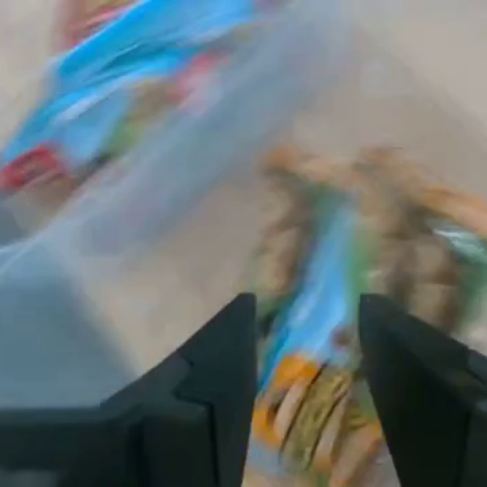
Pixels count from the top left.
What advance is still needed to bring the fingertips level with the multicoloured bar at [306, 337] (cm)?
4.2 centimeters
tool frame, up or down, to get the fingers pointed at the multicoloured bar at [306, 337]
down
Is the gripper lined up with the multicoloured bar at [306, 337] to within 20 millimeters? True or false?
false
